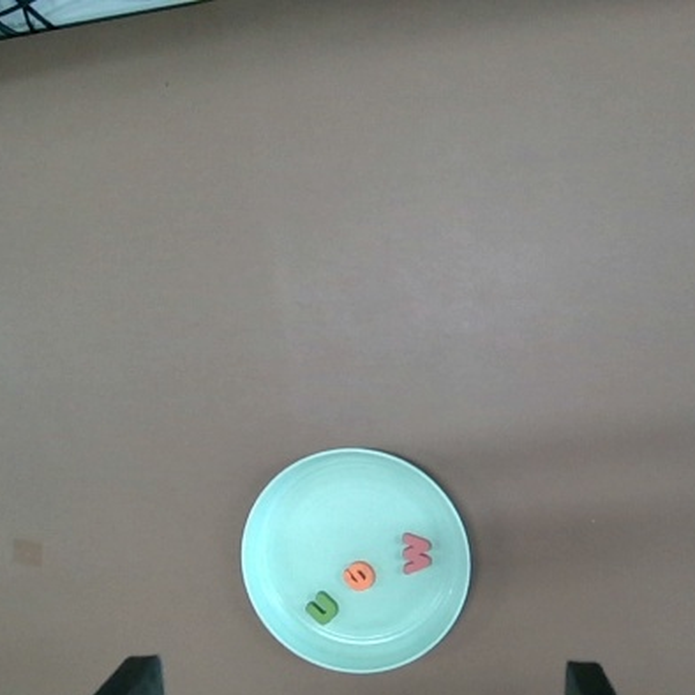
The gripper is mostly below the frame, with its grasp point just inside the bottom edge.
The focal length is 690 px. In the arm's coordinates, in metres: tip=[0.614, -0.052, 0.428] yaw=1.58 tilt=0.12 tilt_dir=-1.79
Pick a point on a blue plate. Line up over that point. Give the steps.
Blue plate: at (353, 538)
Where the gripper would land: (458, 452)
Error right in the image ≈ -0.092 m
Error up in the image ≈ -0.077 m
Image right, in the arm's axes = (cos(yaw), sin(yaw)) = (cos(1.58), sin(1.58)) = (-0.009, 1.000)
Image up, in the arm's axes = (-sin(yaw), cos(yaw)) = (-1.000, -0.009)
Move = error right × image right + error up × image up = -0.092 × (-0.009, 1.000) + (-0.077) × (-1.000, -0.009) = (0.078, -0.091) m
Goal = tip + move = (0.614, -0.052) + (0.078, -0.091) = (0.692, -0.143) m
Length of the move = √(0.078² + (-0.091)²) = 0.120 m
Lined up to begin with (within 0.02 m)? 0.120 ≥ 0.02, so no
